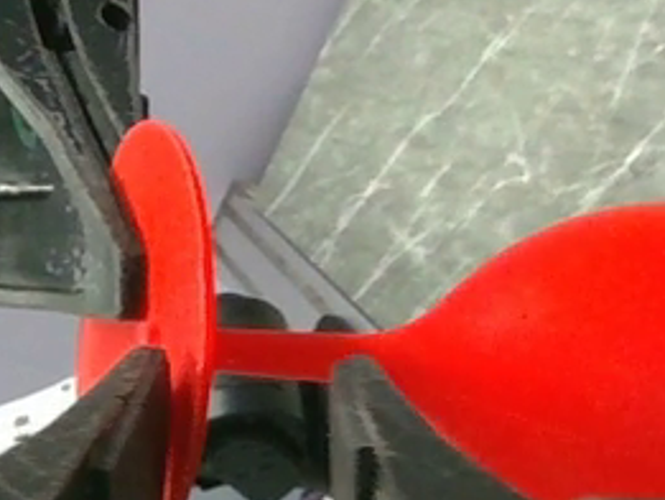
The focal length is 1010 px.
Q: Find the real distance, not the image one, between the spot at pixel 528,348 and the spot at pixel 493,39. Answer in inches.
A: About 16.8in.
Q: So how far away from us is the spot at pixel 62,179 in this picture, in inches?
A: About 7.7in.
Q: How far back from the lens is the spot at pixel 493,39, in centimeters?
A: About 58.3cm.
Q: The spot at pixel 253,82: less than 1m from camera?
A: Yes.
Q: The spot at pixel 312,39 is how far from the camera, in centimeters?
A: About 75.4cm.
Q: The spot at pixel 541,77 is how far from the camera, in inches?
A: About 21.3in.
